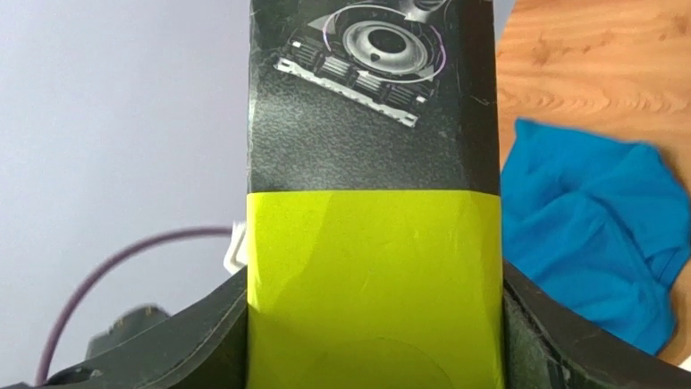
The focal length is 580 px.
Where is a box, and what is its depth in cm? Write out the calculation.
Pixel: (372, 195)
Edge pixels: (250, 158), (498, 151)
Span in the image = √((498 − 250)² + (158 − 151)²) = 248 px
True span ≈ 4.8 cm
Distance = focal length × true span / span in the image = 580 × 4.8 / 248 = 11.2 cm
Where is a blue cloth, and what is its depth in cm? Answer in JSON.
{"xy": [594, 197], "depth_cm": 54.1}
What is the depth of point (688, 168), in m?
0.493
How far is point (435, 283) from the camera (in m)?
0.107
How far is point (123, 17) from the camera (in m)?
0.658
